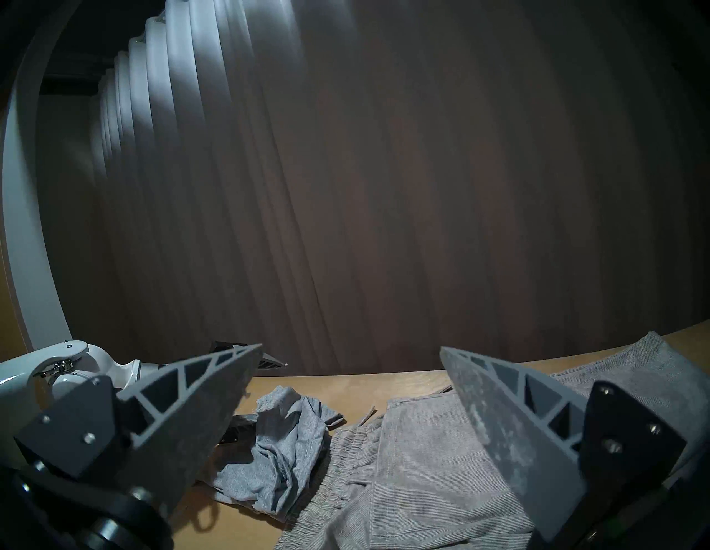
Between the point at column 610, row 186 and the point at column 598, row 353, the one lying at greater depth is the point at column 610, row 186.
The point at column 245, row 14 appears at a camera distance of 39.4 inches.
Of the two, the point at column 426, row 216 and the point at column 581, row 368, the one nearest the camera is the point at column 581, row 368.
